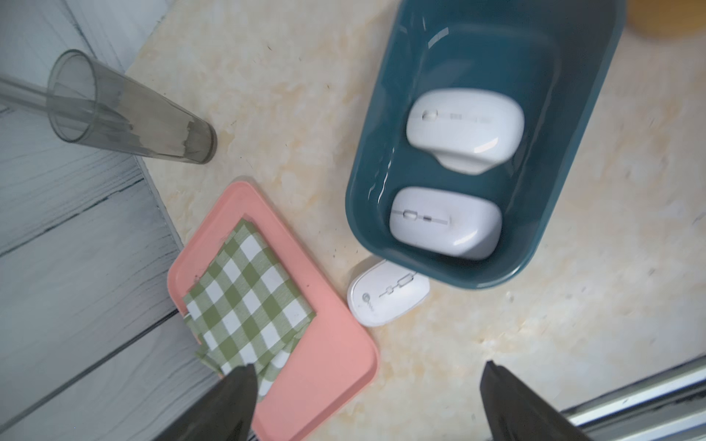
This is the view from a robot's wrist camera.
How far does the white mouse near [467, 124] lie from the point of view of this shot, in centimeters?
22.5 cm from the camera.
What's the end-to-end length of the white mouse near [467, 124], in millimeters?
104 mm or so.
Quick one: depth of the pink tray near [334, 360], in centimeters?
30.5 cm or so.
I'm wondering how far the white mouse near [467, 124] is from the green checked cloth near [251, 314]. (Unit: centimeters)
31.9 cm
